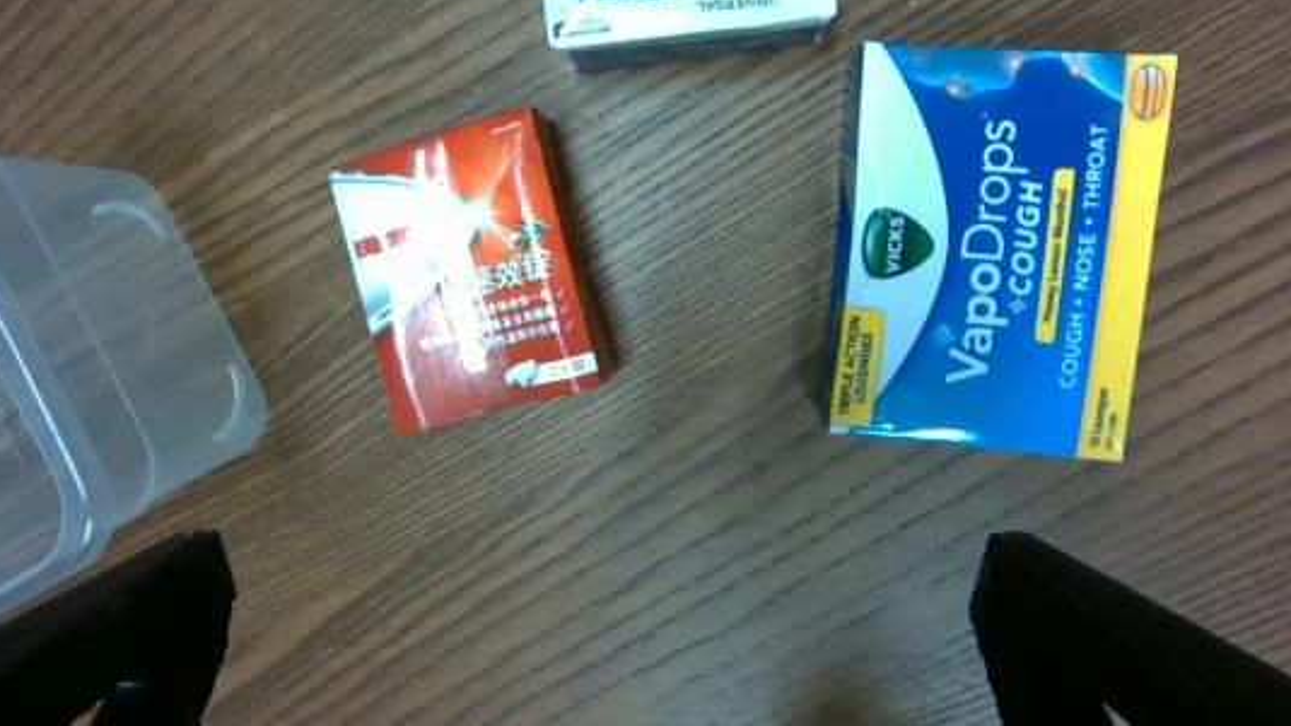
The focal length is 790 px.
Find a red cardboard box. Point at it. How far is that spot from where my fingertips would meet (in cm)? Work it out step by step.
Where the fingertips would meet: at (589, 576), depth ≈ 9.5 cm
Red cardboard box: at (457, 223), depth ≈ 23.7 cm
Ahead = object depth - fingertip depth = 23.7 - 9.5 = 14.2 cm
Right of the fingertips ≈ -4.0 cm
Down from the fingertips ≈ -5.5 cm
Straight-line distance = √(ahead² + right² + down²) = √(14.2² + (-4.0)² + (-5.5)²) = 15.7 cm
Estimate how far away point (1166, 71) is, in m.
0.206
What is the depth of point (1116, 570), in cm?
24.3
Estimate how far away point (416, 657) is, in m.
0.288
